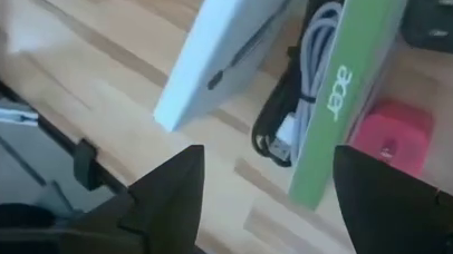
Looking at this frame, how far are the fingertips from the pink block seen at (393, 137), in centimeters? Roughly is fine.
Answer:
10 cm.
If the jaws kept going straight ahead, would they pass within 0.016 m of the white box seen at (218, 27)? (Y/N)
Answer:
N.
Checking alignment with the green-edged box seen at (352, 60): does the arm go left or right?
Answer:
Right.
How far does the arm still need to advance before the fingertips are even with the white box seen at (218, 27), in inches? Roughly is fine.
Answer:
3 in.
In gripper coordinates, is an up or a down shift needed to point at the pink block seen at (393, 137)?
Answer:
Down.
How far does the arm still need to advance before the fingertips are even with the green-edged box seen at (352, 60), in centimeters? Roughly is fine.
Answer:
4 cm.
